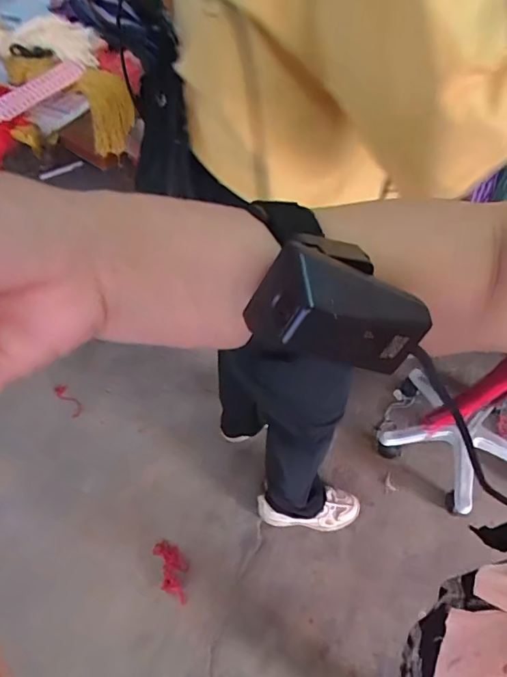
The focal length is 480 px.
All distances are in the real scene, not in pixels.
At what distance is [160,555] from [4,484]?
41.7 centimetres

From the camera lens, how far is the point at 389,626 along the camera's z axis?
3.368 feet

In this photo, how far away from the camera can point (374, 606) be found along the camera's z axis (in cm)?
105.4

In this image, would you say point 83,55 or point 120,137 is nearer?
point 83,55

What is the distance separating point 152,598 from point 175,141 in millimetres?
945

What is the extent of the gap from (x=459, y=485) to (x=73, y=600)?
923mm

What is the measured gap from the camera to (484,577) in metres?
0.352

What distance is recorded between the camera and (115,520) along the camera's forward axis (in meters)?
1.088

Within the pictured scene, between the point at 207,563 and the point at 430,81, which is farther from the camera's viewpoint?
the point at 207,563

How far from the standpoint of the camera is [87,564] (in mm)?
1027

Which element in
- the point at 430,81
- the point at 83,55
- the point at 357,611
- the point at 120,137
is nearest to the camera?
the point at 430,81

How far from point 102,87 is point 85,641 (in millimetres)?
1235

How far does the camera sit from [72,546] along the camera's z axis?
3.388 feet

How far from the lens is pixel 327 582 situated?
1.085 metres

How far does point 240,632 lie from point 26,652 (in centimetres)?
41.8

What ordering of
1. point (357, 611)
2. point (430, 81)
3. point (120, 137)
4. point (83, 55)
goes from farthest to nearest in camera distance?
1. point (120, 137)
2. point (83, 55)
3. point (357, 611)
4. point (430, 81)

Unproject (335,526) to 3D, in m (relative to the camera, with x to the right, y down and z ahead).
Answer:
(0.194, 0.448, 1.135)

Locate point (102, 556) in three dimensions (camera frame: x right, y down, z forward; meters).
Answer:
(-0.330, 0.478, 1.044)

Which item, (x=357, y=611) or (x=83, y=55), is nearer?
(x=357, y=611)

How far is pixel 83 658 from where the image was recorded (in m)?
0.929

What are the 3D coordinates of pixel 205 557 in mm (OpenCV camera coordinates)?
(-109, 495, 1079)

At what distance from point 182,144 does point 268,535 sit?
94.3cm

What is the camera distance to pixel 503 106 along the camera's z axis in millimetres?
344
